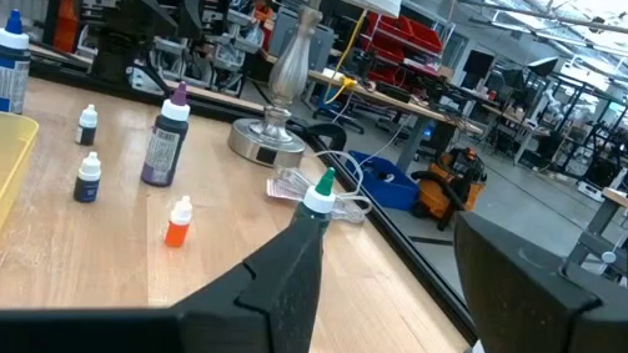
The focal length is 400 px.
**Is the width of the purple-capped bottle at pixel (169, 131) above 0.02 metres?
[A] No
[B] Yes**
B

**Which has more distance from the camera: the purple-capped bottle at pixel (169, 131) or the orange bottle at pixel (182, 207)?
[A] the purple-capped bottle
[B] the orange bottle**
A

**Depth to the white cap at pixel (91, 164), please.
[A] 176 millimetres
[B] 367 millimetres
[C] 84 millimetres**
B

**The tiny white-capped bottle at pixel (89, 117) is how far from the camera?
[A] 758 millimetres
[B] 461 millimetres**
B

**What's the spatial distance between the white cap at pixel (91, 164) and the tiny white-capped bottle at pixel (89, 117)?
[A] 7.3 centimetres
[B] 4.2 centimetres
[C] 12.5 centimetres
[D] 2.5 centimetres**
C

